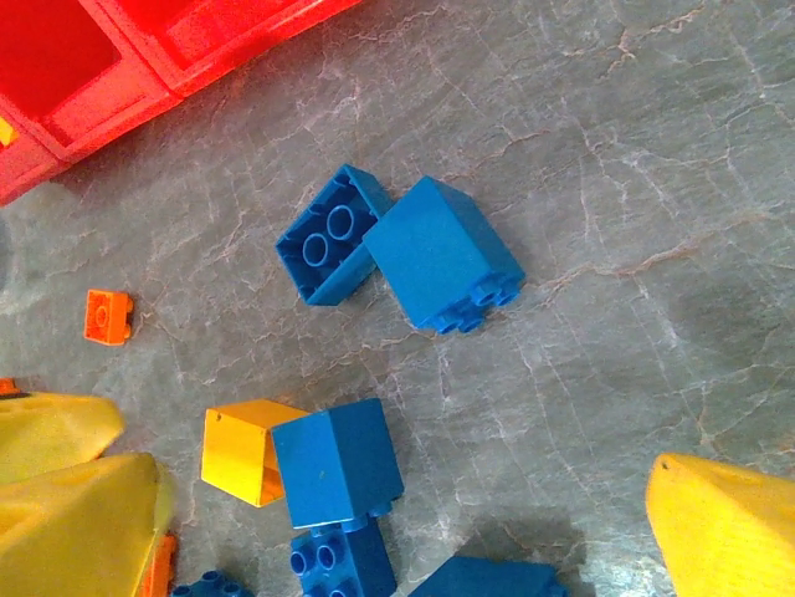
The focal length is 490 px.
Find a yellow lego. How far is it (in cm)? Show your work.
Pixel: (239, 452)
Edge pixels: (231, 494), (261, 400)
Span in pixels = √((261 - 231)² + (494 - 400)²) = 99 px
Actual span ≈ 4.2 cm
Distance from the camera = focal length · actual span / span in pixels = 490 · 4.2 / 99 = 20.8 cm
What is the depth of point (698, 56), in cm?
14.1
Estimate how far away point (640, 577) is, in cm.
14.4
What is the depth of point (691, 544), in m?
0.080
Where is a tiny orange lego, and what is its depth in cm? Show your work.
Pixel: (107, 315)
Edge pixels: (106, 345), (110, 291)
Span in pixels = √((110 - 106)² + (345 - 291)²) = 54 px
Actual span ≈ 3.4 cm
Distance from the camera = focal length · actual span / span in pixels = 490 · 3.4 / 54 = 30.9 cm
